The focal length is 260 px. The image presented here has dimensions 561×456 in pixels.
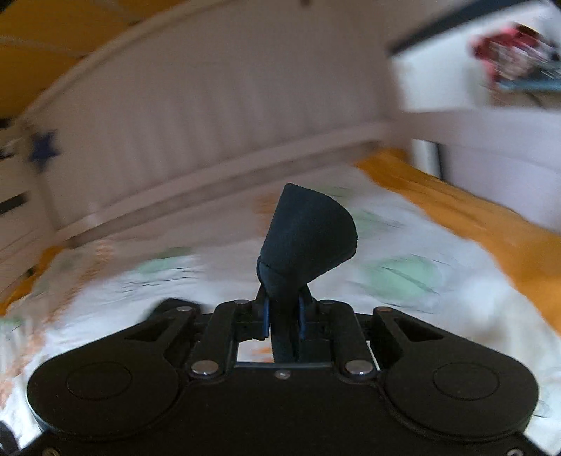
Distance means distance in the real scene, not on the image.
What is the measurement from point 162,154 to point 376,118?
93.4 cm

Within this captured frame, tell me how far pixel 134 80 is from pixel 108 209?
2.053 ft

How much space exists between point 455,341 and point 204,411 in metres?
0.07

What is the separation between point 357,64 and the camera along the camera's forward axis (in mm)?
910

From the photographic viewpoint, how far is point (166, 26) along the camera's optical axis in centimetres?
80.7

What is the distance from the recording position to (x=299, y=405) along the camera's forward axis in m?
0.04

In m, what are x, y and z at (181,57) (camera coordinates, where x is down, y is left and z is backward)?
(-0.736, 0.441, -0.873)

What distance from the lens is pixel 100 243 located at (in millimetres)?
1036

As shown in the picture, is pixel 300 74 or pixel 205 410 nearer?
pixel 205 410

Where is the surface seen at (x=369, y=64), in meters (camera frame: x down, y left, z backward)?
(-0.703, -0.363, -0.906)

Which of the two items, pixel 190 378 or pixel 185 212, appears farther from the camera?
pixel 185 212

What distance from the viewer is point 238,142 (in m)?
1.02

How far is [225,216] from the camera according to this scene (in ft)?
3.14

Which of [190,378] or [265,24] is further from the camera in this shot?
[265,24]

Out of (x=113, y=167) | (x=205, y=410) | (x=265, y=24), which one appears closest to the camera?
(x=205, y=410)

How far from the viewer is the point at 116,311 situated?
1.793 feet

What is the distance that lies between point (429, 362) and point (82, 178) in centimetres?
147.5

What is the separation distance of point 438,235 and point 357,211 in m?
0.28

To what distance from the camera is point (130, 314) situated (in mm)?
530

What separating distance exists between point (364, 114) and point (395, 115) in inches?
5.49

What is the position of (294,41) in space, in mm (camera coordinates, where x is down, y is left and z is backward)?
(-774, -41, -874)

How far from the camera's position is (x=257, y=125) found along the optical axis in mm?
996

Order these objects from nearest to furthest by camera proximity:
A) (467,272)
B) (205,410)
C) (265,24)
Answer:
(205,410)
(467,272)
(265,24)
